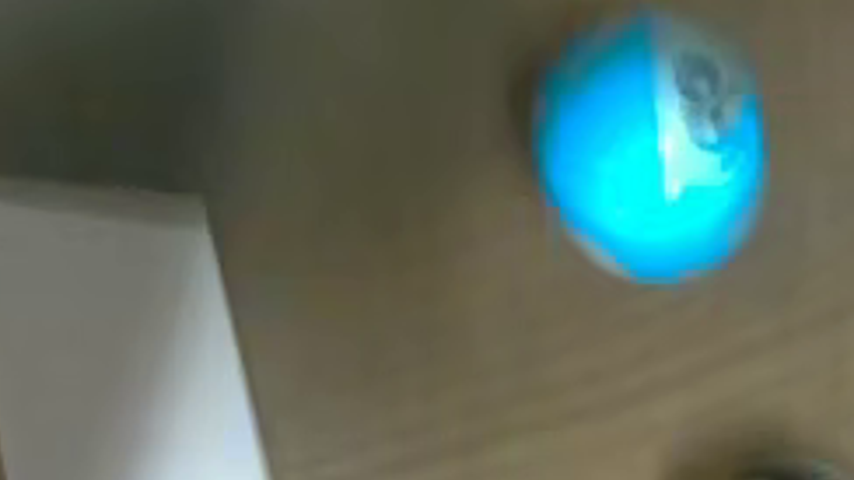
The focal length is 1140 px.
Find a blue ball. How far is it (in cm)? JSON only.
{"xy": [649, 106], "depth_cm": 27.3}
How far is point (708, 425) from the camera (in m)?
0.317
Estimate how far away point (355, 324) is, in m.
0.365
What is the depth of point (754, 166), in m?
0.286
